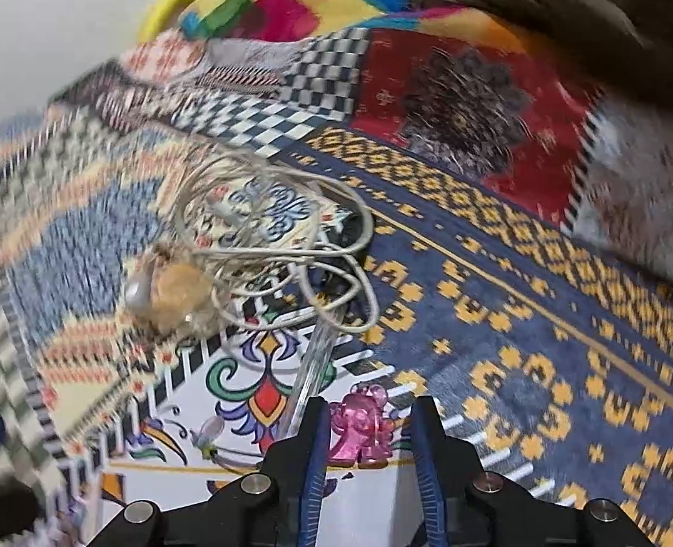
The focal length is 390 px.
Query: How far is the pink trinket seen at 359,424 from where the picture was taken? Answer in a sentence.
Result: It's 12.5 cm away.
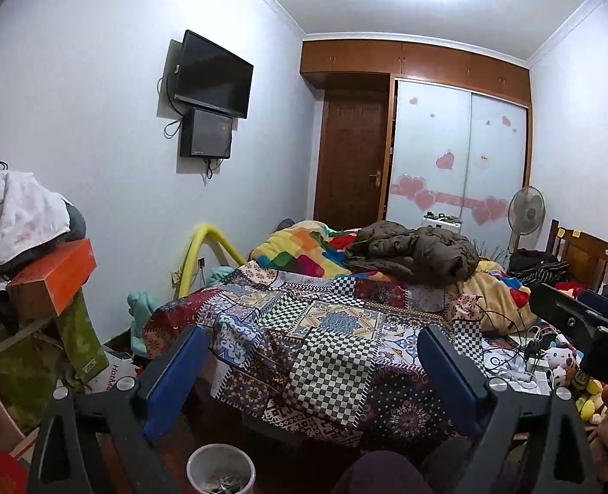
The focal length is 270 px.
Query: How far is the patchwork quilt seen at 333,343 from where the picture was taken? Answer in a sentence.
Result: It's 67.9 cm away.
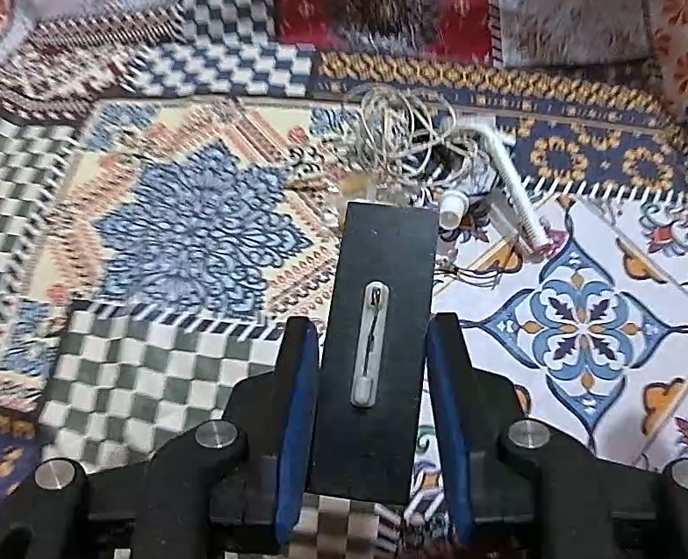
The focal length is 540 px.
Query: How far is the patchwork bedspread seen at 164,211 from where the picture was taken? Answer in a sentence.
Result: It's 32.6 cm away.
